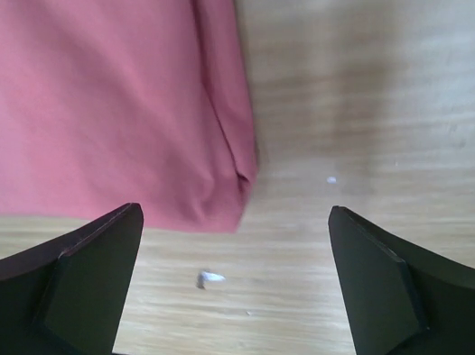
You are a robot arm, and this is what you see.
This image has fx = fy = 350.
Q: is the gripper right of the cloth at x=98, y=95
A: yes
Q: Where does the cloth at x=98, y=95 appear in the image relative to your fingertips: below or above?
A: above
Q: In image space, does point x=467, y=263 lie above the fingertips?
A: no
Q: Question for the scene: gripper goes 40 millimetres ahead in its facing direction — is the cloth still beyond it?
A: yes
